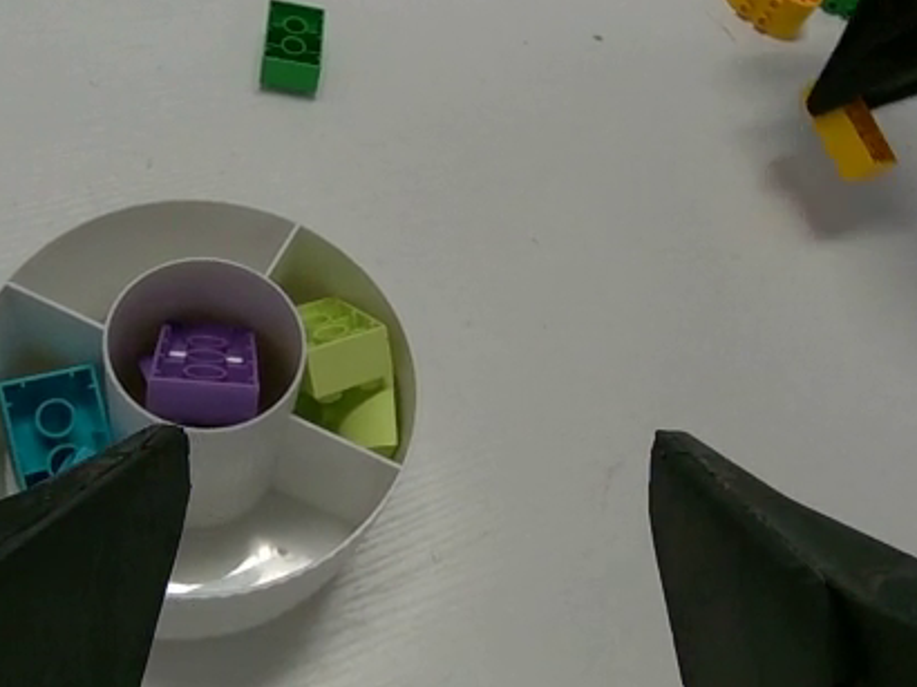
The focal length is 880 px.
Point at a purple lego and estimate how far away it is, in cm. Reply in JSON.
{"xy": [202, 372], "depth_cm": 27.0}
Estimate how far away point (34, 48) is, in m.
0.459
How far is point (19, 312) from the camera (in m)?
0.296
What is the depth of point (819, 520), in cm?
10.1
